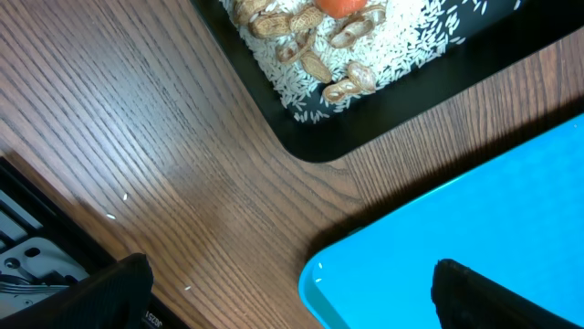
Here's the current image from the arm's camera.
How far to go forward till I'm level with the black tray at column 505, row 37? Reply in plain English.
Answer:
The remaining forward travel before the fingers are even with the black tray at column 505, row 37 is 4.5 inches.
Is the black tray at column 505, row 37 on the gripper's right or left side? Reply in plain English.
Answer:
The black tray at column 505, row 37 is positioned to the gripper's right.
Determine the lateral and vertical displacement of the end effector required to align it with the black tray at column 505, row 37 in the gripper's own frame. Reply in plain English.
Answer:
The in-plane displacement from the gripper axis to the black tray at column 505, row 37 amounts to 4.9 inches right and 2.5 inches up.
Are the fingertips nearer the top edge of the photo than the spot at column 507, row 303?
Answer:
Yes.
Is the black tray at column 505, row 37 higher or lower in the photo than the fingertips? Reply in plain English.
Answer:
The black tray at column 505, row 37 is higher in the photo.
